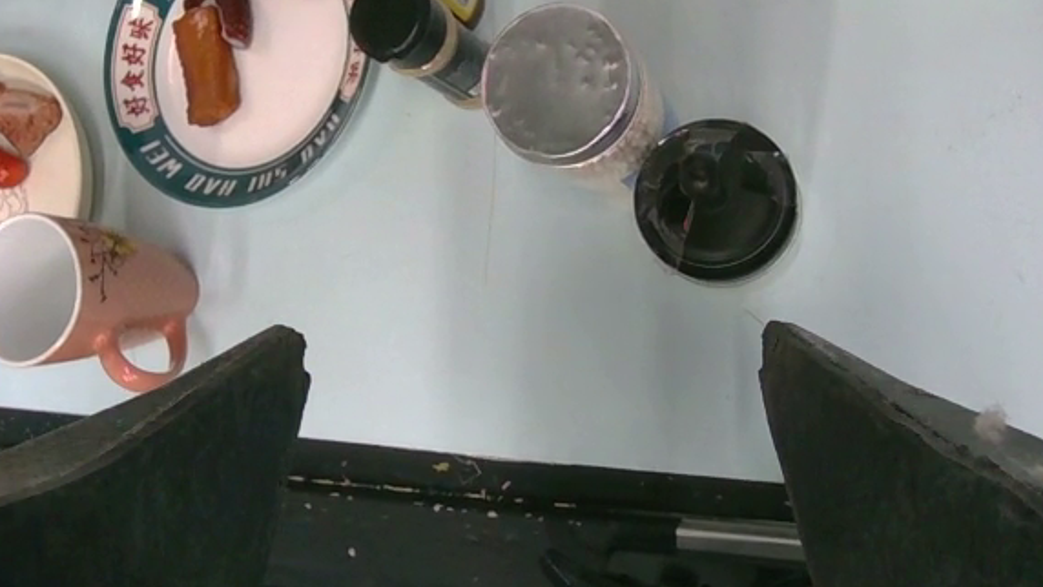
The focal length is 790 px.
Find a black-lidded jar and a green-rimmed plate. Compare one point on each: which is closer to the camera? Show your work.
Black-lidded jar: at (717, 199), depth: about 29.1 cm
Green-rimmed plate: at (132, 62), depth: about 51.3 cm
Comparison: 29.1 < 51.3
Closer to the camera: black-lidded jar
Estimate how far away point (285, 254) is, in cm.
48.4
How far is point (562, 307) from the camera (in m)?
0.43
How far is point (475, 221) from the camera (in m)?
0.45
